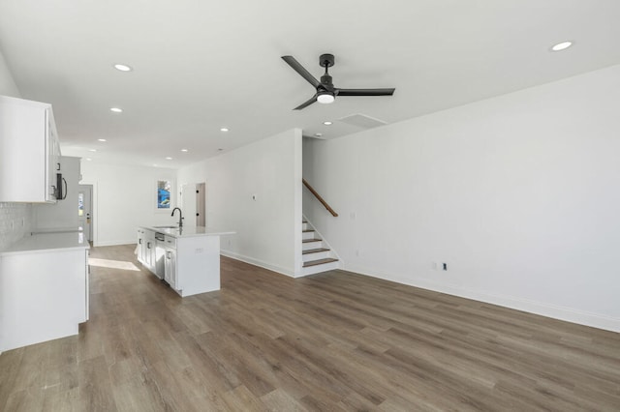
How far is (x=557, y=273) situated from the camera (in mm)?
3301

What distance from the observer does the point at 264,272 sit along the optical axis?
5.55 meters

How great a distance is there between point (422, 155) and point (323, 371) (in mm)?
3551

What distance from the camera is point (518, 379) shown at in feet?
7.09

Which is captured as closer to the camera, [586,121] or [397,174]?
[586,121]

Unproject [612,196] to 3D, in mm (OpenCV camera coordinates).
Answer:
(3200, -97, 2984)

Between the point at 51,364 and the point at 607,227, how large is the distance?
548 centimetres

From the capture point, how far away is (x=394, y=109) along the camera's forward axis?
4.17 metres

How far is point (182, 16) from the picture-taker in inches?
84.1

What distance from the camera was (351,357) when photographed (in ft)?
8.07

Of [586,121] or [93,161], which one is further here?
[93,161]

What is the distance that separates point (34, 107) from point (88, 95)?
1.51m

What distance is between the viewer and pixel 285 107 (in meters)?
4.09

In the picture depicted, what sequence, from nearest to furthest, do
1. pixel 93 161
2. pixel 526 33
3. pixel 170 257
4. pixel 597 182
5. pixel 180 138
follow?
pixel 526 33
pixel 597 182
pixel 170 257
pixel 180 138
pixel 93 161

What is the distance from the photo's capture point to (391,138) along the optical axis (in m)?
4.93

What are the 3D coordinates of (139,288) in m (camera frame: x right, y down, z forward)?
(-2.69, 1.31, 4.47)

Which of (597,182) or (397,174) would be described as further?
(397,174)

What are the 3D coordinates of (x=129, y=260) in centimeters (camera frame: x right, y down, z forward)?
(-426, 129, 666)

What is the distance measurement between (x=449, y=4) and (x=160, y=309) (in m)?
4.31

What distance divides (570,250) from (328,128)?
149 inches

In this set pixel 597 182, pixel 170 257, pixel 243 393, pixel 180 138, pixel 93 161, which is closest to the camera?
pixel 243 393

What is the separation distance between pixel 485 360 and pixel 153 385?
8.80ft

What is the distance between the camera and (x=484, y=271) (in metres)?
3.87
